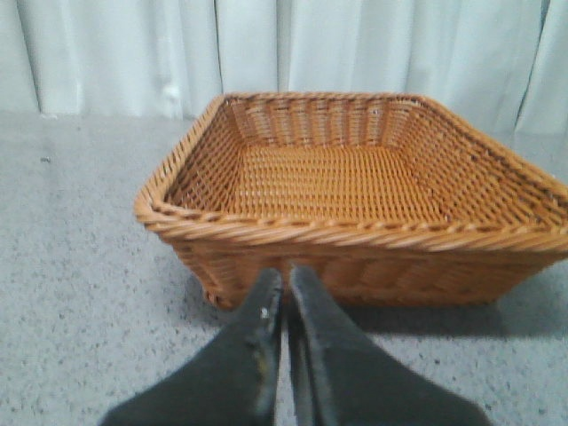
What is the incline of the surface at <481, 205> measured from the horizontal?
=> 60 deg
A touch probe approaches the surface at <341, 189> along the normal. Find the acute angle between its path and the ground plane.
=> 88 deg
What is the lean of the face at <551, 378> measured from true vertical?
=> 90 deg
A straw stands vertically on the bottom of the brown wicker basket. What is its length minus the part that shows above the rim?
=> 0.057 meters
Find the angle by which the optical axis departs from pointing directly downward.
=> 64 deg
